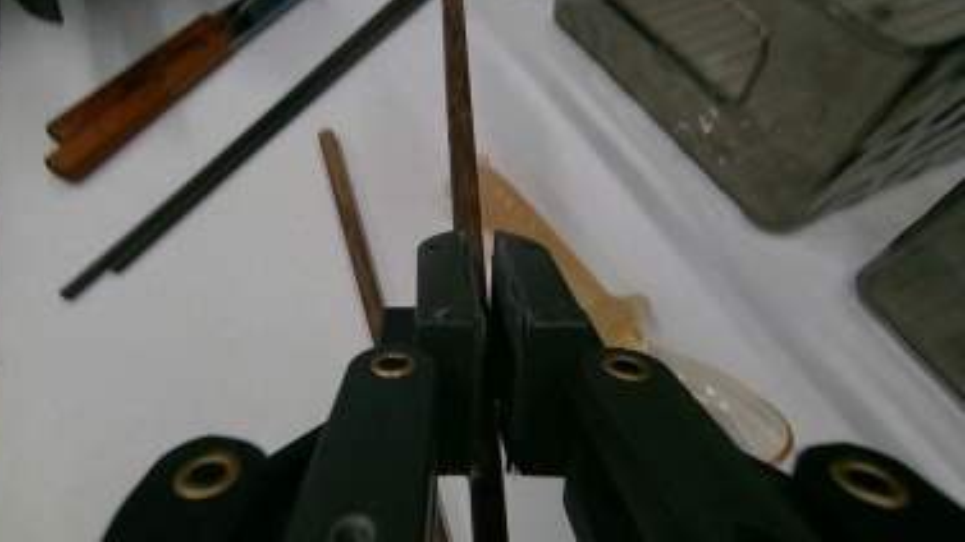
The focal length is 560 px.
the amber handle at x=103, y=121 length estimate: 0.107m
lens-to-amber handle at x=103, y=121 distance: 0.241m
